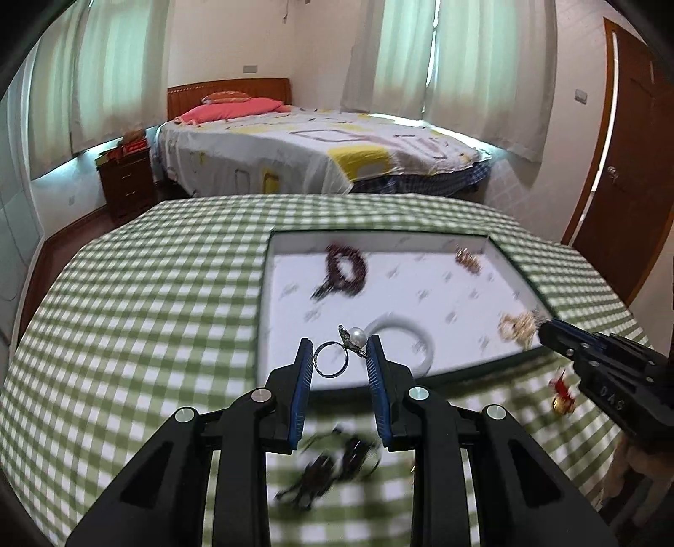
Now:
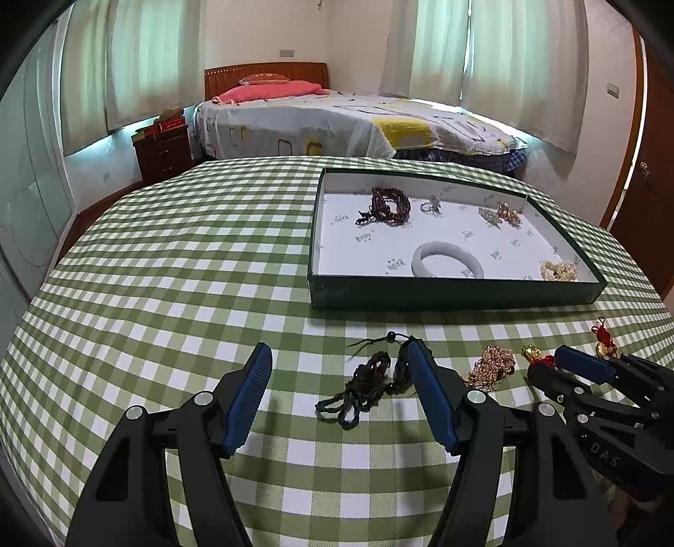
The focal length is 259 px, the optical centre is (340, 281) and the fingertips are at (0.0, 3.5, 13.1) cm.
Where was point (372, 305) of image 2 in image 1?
[320, 400]
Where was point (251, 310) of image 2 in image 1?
[209, 405]
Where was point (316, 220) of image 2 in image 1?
[264, 296]
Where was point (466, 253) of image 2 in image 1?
[418, 326]
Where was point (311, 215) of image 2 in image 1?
[259, 287]
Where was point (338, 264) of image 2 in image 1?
[287, 351]
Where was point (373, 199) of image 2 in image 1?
[326, 263]
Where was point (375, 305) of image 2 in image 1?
[322, 400]
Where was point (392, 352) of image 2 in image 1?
[338, 448]
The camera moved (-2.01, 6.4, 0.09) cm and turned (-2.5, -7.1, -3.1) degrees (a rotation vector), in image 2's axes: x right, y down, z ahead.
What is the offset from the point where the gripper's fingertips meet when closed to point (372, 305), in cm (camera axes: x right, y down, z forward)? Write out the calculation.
In image 1: (320, 400)
Lens distortion: too large to triangulate
Depth by eye ≈ 18.1 cm
Right of the camera = (x − centre x) × depth / focal length = (372 − 340) × 18.1 / 259 = 2.2 cm
Down from the camera = (y − centre y) × depth / focal length = (305 − 281) × 18.1 / 259 = 1.7 cm
Offset = (right, down, depth) − fingertips = (2.2, 1.7, 18.1) − (0.0, 3.5, 13.1) = (2.2, -1.8, 5.0) cm
Between the fingers? no
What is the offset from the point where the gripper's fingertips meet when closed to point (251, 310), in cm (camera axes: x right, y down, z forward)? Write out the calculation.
In image 1: (209, 405)
Lens distortion: too large to triangulate
Depth by eye ≈ 18.3 cm
Right of the camera ≈ -6.6 cm
Down from the camera ≈ 2.1 cm
Offset = (right, down, depth) − fingertips = (-6.6, 2.1, 18.3) − (0.0, 3.5, 13.1) = (-6.6, -1.4, 5.2) cm
Between the fingers? no
